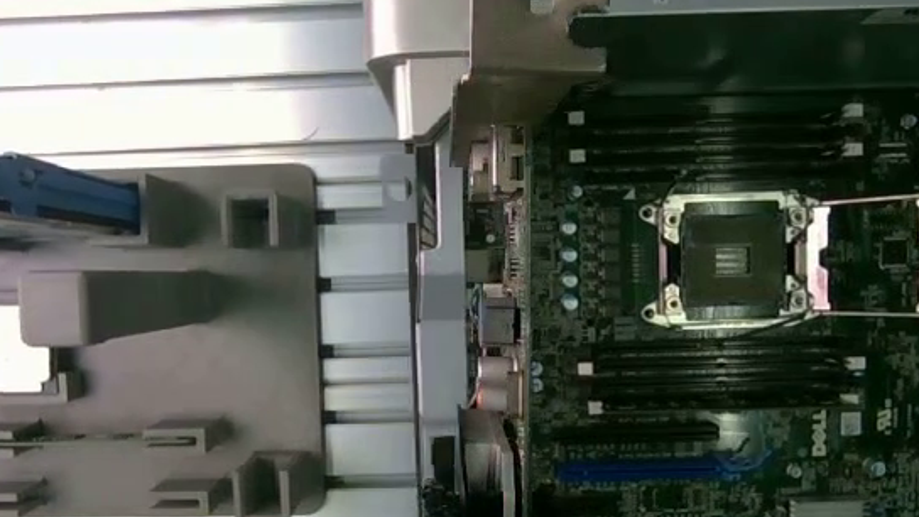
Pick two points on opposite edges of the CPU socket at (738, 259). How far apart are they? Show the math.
True span ≈ 8.1 cm
Edges: (659, 259), (806, 259)
Span in pixels = 806 - 659 = 147 px
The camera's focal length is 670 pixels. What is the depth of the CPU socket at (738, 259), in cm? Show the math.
Depth = focal length * true span / span in pixels = 670 * 8.1 / 147 = 36.9 cm
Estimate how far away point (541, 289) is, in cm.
37.3
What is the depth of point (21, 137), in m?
0.395
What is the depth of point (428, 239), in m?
0.240
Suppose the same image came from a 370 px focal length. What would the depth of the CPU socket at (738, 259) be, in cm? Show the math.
Depth = focal length * true span / span in pixels = 370 * 8.1 / 147 = 20.4 cm
